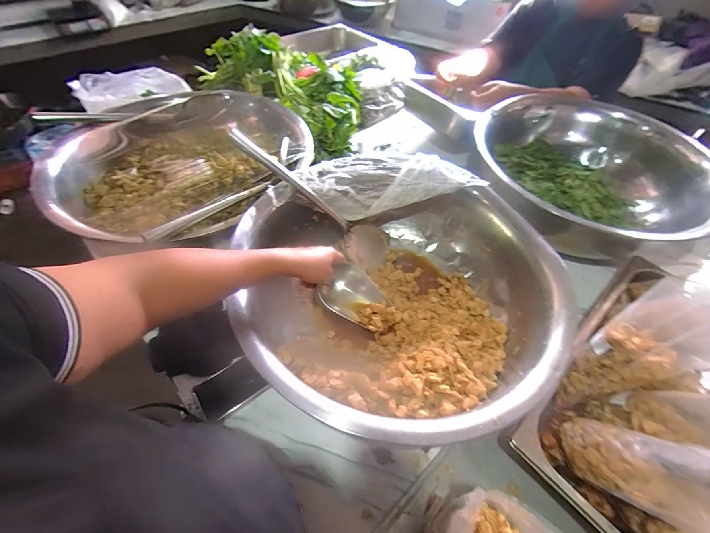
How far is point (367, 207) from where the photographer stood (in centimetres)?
69.9

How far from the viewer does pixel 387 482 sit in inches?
19.44

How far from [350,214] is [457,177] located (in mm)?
241

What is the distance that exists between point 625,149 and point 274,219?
0.872 metres

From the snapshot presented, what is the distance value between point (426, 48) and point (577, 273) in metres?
1.734

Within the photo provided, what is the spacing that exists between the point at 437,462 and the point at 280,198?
534 millimetres

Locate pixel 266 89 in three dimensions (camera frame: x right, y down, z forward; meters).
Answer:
(-0.287, -0.569, 1.042)

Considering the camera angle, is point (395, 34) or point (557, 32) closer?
point (557, 32)

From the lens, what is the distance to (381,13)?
2050 mm

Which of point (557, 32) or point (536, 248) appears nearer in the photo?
point (536, 248)

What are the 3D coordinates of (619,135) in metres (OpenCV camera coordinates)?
(0.653, -0.323, 0.806)

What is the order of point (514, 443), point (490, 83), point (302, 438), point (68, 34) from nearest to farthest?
point (514, 443) < point (302, 438) < point (490, 83) < point (68, 34)

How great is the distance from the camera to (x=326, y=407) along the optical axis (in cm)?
41.2

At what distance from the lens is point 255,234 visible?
58.4cm

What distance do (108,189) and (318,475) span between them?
2.421 ft

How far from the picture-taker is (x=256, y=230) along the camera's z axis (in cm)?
58.6

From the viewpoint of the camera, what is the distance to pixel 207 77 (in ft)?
3.750

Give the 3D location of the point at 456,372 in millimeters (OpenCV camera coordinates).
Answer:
(155, 162, 499)

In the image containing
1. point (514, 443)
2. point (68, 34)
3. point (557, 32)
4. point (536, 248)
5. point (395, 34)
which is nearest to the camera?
point (514, 443)

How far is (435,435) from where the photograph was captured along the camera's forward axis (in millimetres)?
391

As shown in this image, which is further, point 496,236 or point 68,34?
point 68,34

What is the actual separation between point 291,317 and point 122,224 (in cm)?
38.9

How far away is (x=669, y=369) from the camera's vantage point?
1.452 feet
